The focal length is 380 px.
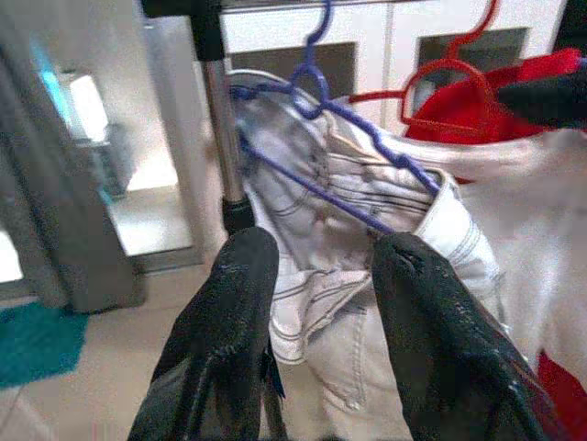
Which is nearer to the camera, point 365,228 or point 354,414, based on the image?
point 365,228

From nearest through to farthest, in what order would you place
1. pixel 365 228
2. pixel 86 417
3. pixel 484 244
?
pixel 484 244 → pixel 365 228 → pixel 86 417

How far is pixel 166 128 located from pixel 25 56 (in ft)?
1.049

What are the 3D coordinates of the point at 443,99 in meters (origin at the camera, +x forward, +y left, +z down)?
(0.425, -0.166, -0.137)

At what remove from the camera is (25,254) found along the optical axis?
3.260 ft

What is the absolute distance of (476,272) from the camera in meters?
0.234

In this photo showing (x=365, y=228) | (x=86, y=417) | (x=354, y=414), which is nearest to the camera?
(x=365, y=228)

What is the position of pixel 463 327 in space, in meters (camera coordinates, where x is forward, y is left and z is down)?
(0.063, -0.028, 0.018)

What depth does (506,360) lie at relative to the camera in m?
0.058

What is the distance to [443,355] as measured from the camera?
63mm

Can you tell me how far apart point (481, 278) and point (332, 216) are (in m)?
0.141

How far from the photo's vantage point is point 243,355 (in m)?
0.062

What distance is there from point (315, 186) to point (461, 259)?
149 millimetres

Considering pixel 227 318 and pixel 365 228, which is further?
pixel 365 228

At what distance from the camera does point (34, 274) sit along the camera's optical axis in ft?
3.370

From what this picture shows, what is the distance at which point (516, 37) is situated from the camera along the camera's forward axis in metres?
0.792

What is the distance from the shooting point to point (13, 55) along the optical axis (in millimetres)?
782

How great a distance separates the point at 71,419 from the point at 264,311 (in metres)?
1.115

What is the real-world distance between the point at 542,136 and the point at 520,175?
0.101 ft

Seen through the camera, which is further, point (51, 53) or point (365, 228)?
point (51, 53)

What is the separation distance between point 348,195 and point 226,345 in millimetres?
258

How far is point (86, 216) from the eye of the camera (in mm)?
974

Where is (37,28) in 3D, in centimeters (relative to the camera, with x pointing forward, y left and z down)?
(90.3, 63.7, -46.7)
